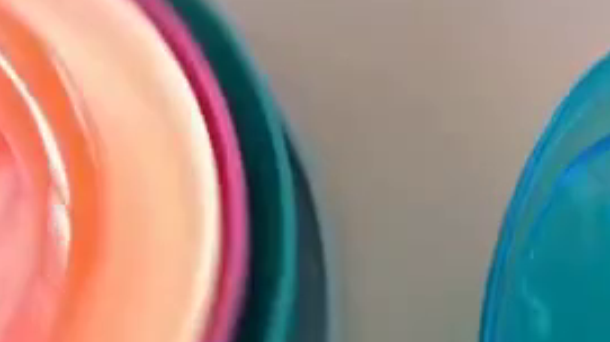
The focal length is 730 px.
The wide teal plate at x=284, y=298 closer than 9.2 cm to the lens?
Nope
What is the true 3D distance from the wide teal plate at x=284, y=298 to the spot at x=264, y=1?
13.4 cm
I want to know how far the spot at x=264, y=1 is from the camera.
26.7 cm
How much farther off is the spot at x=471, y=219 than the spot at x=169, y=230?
5.8 cm
